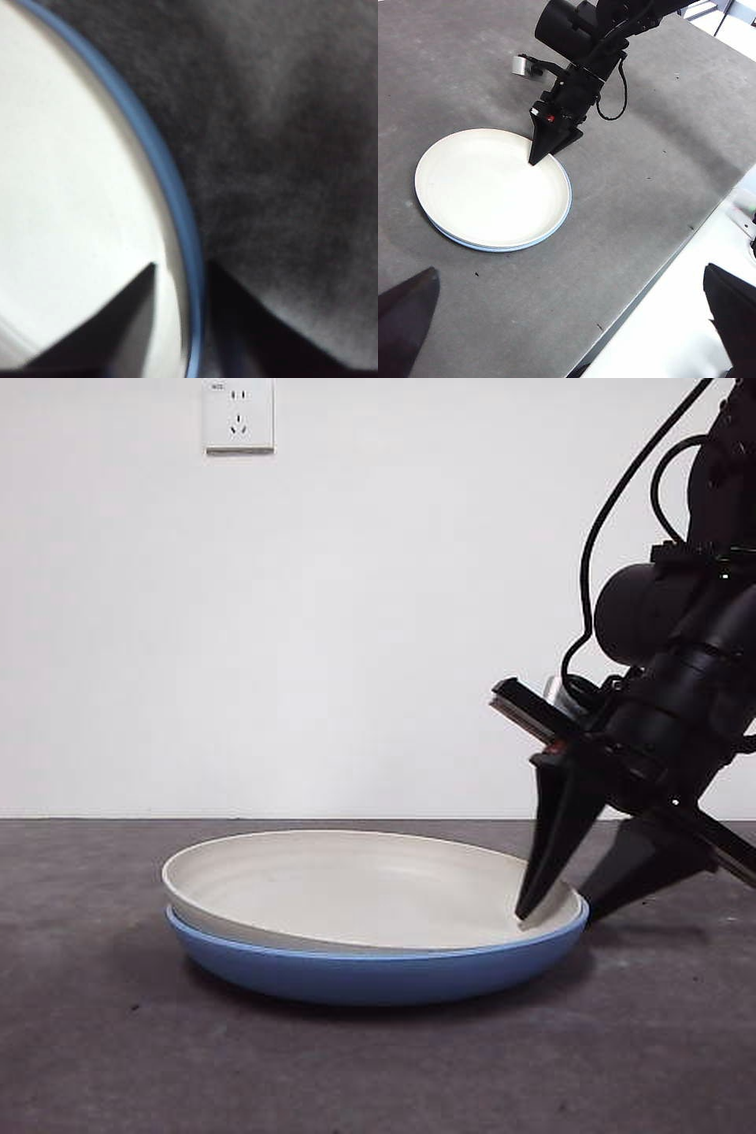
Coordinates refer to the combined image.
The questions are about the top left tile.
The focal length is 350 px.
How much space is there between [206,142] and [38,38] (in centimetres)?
7.1

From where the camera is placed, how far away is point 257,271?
0.396 ft

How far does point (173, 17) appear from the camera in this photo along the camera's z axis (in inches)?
4.40

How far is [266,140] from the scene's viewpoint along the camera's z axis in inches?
4.20

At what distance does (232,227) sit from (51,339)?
4.75 inches

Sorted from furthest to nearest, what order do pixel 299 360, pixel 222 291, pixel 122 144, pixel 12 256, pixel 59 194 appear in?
pixel 12 256
pixel 59 194
pixel 122 144
pixel 222 291
pixel 299 360

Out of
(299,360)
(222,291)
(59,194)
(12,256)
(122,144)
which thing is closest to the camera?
(299,360)

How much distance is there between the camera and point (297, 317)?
11.7 cm

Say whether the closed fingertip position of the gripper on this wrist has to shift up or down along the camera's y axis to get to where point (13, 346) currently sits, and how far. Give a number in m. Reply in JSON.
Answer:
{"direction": "down", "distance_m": 0.059}

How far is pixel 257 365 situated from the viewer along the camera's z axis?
6.9 centimetres

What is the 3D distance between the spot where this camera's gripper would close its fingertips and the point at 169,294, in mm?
13

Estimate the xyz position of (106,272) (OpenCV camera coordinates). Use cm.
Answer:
(-3.4, 3.5, 14.7)

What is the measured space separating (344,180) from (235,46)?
0.049 m

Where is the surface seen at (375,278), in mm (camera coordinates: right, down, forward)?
(52, 25, 101)

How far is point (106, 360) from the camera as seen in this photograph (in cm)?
6.9

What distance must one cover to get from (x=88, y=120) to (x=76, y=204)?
3.7 centimetres

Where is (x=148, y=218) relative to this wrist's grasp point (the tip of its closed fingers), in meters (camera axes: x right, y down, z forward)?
(-0.012, -0.019, 0.004)

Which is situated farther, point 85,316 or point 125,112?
point 85,316

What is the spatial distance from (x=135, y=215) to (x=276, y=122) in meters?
0.060

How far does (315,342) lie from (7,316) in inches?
6.49

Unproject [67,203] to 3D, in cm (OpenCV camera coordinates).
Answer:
(-5.1, 0.6, 14.7)

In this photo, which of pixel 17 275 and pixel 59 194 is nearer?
pixel 59 194

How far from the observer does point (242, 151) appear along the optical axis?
11.2 cm

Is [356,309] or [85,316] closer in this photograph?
[356,309]

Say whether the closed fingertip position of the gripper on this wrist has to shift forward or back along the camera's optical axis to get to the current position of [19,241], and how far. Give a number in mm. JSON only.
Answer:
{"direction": "forward", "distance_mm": 49}

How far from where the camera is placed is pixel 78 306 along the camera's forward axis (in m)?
0.163

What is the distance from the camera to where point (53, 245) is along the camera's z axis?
6.29 inches
